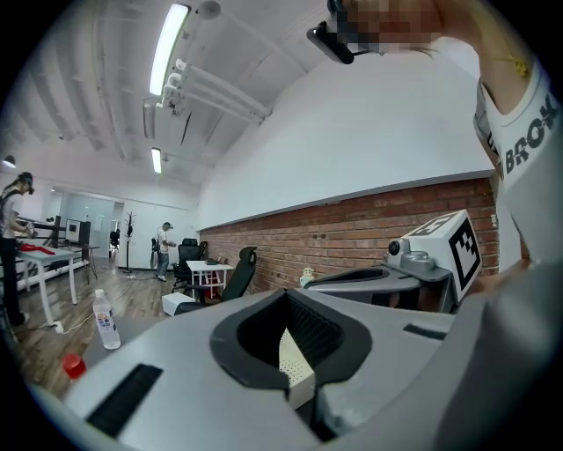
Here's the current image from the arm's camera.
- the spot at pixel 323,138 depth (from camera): 85.7 cm
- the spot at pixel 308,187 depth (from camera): 91.5 cm
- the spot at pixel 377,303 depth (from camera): 8.7 cm
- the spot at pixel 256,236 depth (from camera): 155.0 cm
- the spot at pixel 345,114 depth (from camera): 73.2 cm
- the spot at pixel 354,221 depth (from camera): 78.8 cm
